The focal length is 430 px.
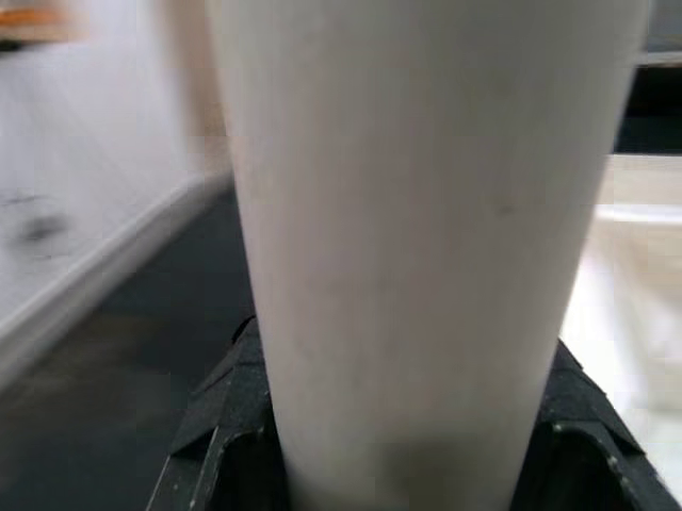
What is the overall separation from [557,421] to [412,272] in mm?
31

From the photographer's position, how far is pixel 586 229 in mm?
52

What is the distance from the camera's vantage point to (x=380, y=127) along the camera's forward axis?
4.3 cm

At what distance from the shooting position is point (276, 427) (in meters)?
0.06

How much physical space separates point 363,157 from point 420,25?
0.044 feet

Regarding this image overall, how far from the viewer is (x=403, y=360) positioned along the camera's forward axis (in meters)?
0.05

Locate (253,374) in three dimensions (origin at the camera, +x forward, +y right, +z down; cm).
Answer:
(6.7, -1.4, 1.9)

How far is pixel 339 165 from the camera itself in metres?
0.04

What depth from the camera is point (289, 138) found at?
1.85 inches

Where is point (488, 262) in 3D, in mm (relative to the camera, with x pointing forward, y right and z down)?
(49, 17, 1)

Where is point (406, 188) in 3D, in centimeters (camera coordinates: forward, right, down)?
(4.5, 0.7, -0.7)

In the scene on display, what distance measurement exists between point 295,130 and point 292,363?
0.091 feet

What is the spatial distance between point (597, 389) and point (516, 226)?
3.4 centimetres

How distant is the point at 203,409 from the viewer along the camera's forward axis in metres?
0.06

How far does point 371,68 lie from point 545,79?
18 millimetres

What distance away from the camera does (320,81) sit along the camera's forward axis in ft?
0.14

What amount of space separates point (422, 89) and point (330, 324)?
0.03 meters

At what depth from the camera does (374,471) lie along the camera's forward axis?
5.5 centimetres
